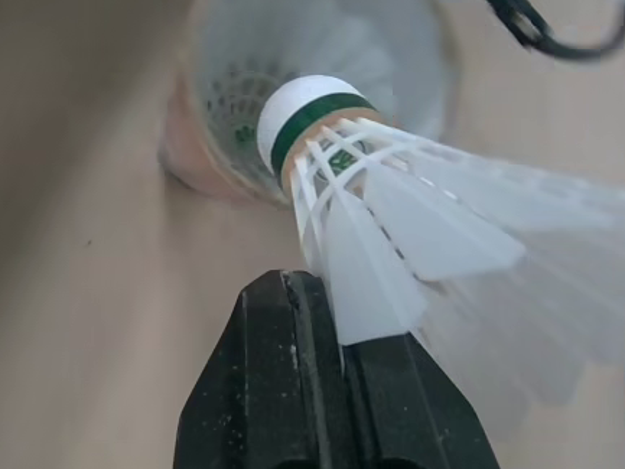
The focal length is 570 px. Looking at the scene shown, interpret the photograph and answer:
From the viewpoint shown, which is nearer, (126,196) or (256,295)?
(256,295)

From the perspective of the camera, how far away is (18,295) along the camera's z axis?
19.8cm

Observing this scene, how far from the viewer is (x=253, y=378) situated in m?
0.063

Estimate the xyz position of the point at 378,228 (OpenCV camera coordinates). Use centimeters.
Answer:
(0.9, -0.1, 8.3)

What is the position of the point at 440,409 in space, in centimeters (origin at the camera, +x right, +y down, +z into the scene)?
(1.4, 1.9, 6.4)

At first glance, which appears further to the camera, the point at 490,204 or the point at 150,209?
the point at 150,209

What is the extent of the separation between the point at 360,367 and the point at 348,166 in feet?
0.123

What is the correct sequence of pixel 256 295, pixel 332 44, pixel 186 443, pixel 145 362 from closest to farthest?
pixel 186 443 → pixel 256 295 → pixel 332 44 → pixel 145 362

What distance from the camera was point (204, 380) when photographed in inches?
2.59

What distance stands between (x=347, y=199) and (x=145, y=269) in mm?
164

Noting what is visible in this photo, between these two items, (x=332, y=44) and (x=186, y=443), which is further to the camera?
(x=332, y=44)

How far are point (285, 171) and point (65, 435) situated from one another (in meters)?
0.142

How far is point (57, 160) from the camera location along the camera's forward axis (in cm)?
22.6

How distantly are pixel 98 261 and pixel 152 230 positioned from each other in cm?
2.8

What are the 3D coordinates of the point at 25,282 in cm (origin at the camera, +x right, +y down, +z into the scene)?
(-10.7, 1.8, 20.1)

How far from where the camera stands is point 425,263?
8.2 cm

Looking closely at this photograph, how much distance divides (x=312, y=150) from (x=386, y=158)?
0.50 inches

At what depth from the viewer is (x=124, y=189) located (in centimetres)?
23.7

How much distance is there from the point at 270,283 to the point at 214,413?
0.026m

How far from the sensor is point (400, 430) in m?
0.060

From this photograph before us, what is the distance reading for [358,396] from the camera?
6.3cm

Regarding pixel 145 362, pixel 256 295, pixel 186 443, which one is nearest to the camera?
pixel 186 443

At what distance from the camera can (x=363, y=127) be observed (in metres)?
0.097
